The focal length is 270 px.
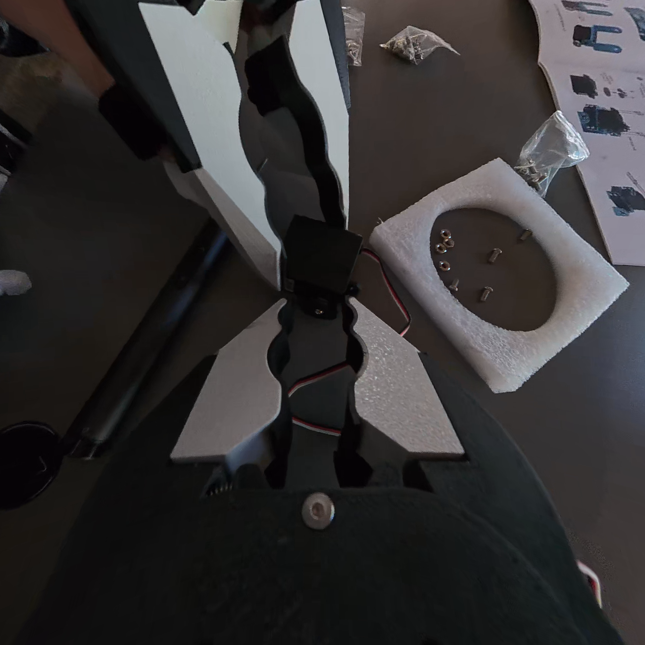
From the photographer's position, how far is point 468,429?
0.07 m

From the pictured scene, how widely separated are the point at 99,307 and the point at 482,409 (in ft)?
0.59

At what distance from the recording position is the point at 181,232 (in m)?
0.16

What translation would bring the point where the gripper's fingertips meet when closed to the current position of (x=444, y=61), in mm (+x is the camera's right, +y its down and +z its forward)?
(109, -216, 84)

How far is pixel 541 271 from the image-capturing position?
7.11 inches

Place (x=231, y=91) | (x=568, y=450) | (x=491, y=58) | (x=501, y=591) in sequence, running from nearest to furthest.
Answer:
(x=501, y=591)
(x=231, y=91)
(x=568, y=450)
(x=491, y=58)

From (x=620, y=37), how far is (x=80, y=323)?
515mm

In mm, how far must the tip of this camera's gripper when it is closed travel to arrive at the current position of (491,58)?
289

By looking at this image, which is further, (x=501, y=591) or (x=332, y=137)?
(x=332, y=137)

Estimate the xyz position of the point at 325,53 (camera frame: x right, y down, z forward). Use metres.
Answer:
(0.001, -0.115, 0.116)

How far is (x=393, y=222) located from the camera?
16.5 cm

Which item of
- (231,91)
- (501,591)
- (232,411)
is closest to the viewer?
(501,591)

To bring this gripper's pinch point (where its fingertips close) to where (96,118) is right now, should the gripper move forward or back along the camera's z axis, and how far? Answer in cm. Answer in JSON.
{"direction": "forward", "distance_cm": 2.9}

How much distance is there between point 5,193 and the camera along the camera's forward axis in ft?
0.52

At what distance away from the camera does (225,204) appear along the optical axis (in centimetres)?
10.5

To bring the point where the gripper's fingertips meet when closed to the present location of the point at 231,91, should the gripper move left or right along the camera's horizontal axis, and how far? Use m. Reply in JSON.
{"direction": "left", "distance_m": 0.030}

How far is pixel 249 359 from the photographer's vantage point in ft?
0.30

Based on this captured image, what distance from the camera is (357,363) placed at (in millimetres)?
104

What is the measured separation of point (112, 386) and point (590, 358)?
261 mm

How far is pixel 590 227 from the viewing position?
0.20 meters

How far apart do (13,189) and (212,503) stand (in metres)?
0.23

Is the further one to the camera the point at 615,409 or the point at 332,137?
the point at 615,409

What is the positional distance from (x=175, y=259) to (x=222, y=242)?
31mm

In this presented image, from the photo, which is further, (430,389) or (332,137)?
(332,137)

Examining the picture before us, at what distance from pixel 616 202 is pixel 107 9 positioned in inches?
12.25

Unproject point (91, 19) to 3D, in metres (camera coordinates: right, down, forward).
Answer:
(-0.059, -0.078, 0.070)

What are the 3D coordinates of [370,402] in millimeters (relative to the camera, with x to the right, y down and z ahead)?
(13, 23, 76)
